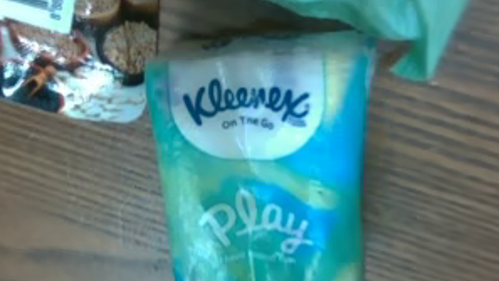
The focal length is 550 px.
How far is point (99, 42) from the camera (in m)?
0.139
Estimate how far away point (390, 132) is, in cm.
14.8
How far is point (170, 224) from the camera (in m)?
0.144
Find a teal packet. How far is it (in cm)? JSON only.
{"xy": [259, 98], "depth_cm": 12.5}
